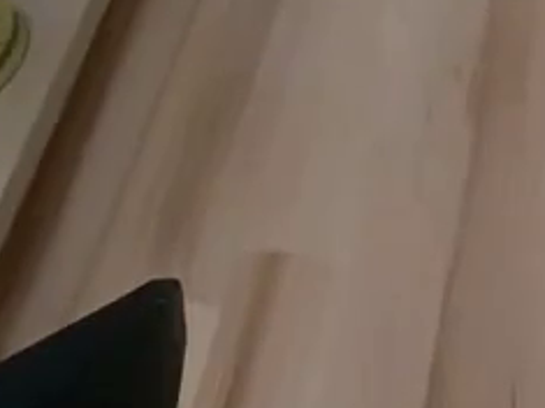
Point column 446, row 61 and point column 126, row 133: which of them is farther from the lens? Tell me briefly.
Answer:
Probably point column 126, row 133.
In this photo, does point column 228, row 267 lie less than 8 inches from the point the shot was taken from?
Answer:
no
What distance separates point column 228, row 267 from point column 1, row 56? Tell me briefly.
Answer:
That's roughly 5.7 inches.
I'd like the distance from the camera to point column 161, row 3. Tell me briefly.
Answer:
I'd estimate 16.6 inches.
Tell me the distance between the camera and point column 219, row 385. Tell me briefly.
Answer:
About 12.1 inches from the camera.
Please tell me the depth of point column 1, row 56 as seen from the camera. Tell me briefly.
Answer:
I'd estimate 14.2 inches.
How far are point column 446, row 61 and point column 437, row 154 from each other? Tell me briefly.
Answer:
Around 1.9 inches, point to point.
